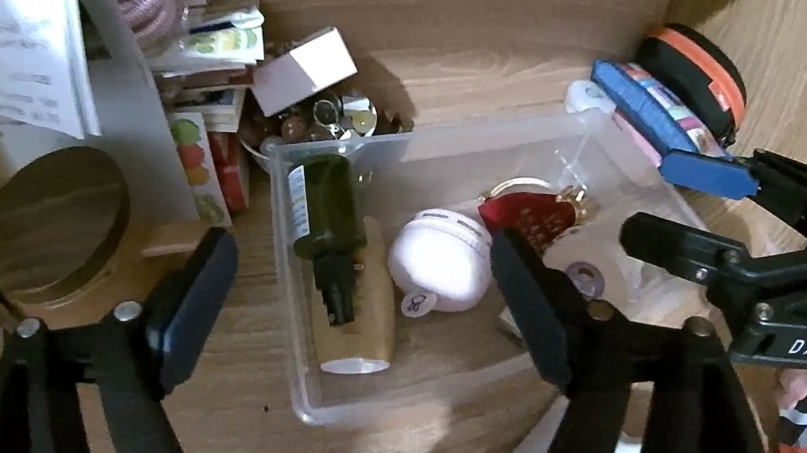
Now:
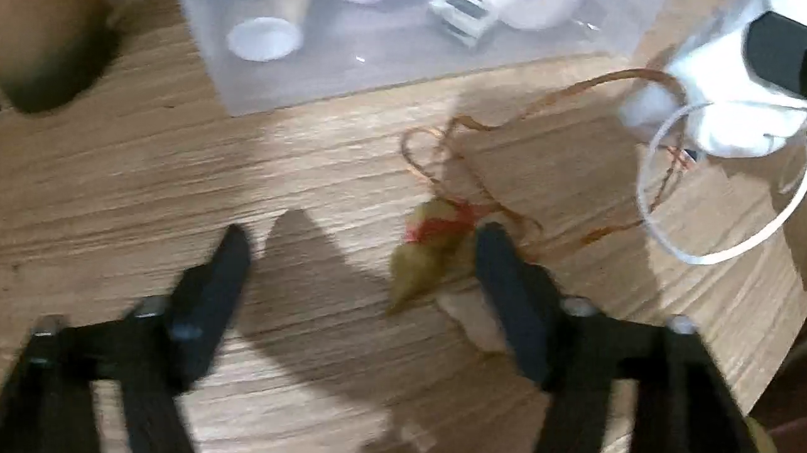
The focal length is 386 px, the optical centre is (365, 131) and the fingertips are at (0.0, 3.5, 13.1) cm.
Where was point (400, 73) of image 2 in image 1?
[477, 379]
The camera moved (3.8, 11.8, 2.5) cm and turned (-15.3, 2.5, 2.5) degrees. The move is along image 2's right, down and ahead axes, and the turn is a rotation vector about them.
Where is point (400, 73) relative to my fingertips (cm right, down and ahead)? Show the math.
In image 1: (477, 379)
Lens distortion: too large to triangulate
Depth ≈ 17.8 cm
Right of the camera = (x - centre x) · depth / focal length = (400 - 365) · 17.8 / 386 = 1.6 cm
Down from the camera = (y - centre y) · depth / focal length = (73 - 131) · 17.8 / 386 = -2.7 cm
Offset = (right, down, depth) - fingertips = (1.6, -2.7, 17.8) - (0.0, 3.5, 13.1) = (1.6, -6.2, 4.7) cm
Between the fingers? no
